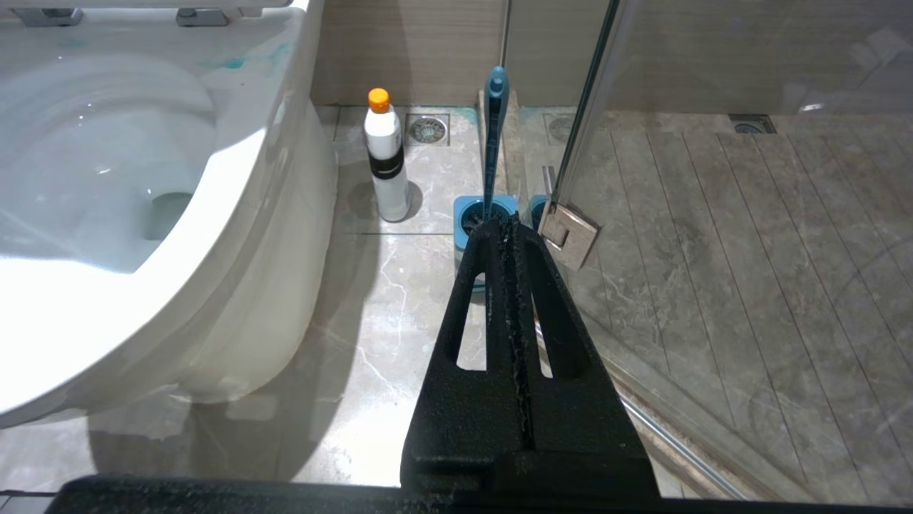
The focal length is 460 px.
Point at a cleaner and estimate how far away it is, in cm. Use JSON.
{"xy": [381, 122], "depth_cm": 66.5}
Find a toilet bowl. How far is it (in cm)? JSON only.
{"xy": [169, 158], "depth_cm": 60.5}
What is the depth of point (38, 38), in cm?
52.6
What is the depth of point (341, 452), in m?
0.652
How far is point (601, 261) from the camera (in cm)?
49.5
